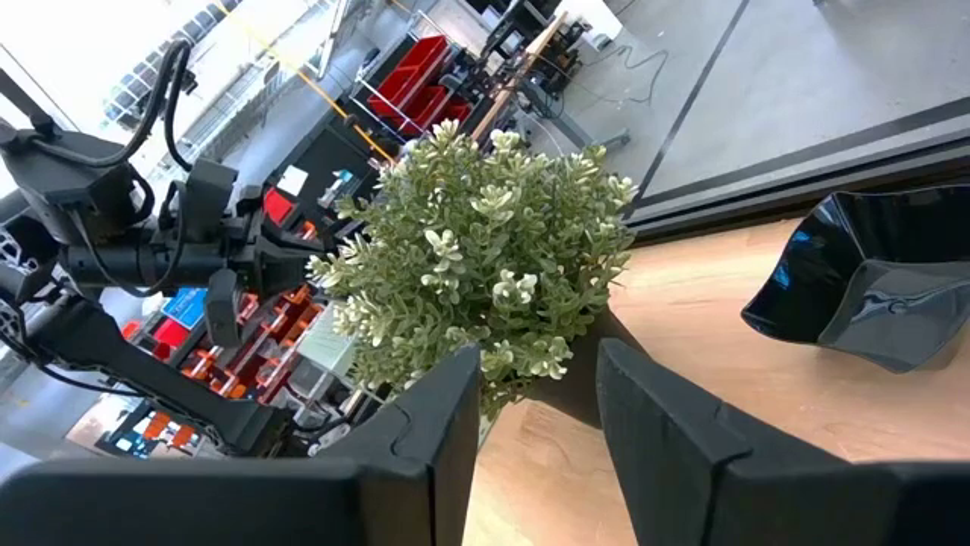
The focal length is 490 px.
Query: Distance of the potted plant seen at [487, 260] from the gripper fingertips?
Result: 14.1 centimetres
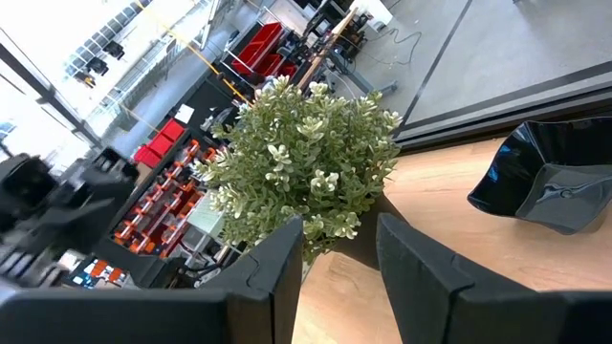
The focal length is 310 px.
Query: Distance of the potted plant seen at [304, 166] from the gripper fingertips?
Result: 14.0 centimetres
